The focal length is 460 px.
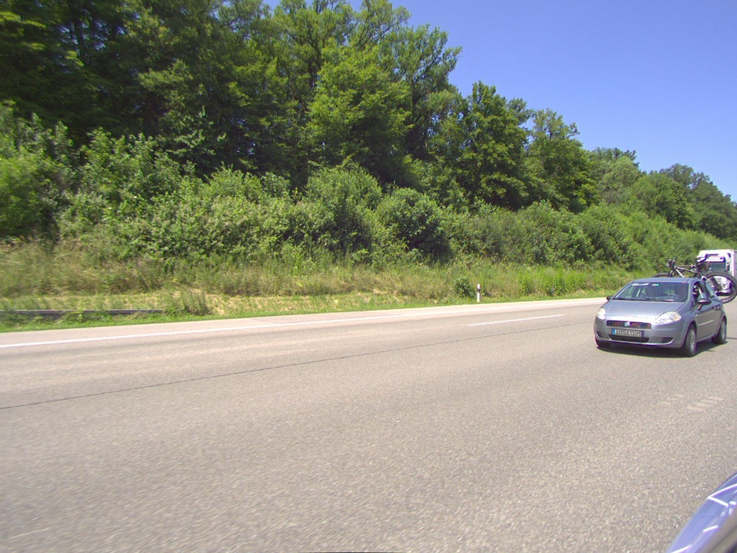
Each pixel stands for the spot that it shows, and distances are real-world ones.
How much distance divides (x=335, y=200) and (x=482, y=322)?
13427 millimetres

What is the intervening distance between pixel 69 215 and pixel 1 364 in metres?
13.2

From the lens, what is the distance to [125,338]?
1095 centimetres

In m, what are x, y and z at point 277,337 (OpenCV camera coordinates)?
(-2.23, 1.44, 11.18)

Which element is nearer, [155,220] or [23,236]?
[23,236]

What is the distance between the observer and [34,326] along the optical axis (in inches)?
523

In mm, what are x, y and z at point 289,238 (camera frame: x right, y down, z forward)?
(-4223, -1991, 24392)

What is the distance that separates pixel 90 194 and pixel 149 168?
4.17 metres

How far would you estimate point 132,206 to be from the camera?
21072 mm

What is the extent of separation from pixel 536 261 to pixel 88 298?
3450cm

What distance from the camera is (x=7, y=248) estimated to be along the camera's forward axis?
647 inches

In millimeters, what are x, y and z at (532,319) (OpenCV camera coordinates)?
(5550, 1408, 15683)

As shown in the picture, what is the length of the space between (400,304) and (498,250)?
644 inches

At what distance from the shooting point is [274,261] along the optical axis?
22.7m

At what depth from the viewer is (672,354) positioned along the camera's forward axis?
870 centimetres

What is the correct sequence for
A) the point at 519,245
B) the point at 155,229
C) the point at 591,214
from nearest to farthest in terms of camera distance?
the point at 155,229, the point at 519,245, the point at 591,214

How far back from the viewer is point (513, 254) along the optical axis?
3777 centimetres

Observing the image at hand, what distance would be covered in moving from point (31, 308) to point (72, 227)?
16.5 ft

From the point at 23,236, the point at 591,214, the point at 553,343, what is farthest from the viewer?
the point at 591,214

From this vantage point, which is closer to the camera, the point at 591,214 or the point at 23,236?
the point at 23,236

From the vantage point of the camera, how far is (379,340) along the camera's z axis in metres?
10.6

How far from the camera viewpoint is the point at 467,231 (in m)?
34.7

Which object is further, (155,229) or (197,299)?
(155,229)
